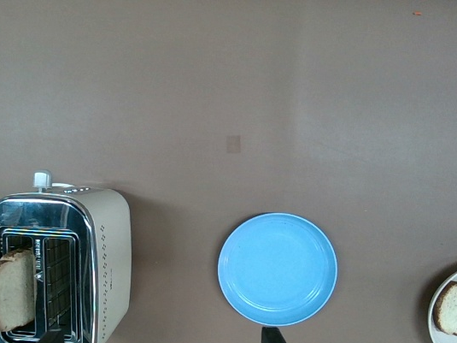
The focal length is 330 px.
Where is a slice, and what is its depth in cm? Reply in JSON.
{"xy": [8, 282], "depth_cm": 42.1}
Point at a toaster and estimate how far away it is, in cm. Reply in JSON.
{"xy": [74, 227], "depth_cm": 42.4}
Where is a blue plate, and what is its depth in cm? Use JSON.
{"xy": [278, 264], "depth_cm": 57.7}
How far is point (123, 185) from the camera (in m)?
0.60
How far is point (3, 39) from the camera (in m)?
0.59
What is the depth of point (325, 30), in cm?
52.6
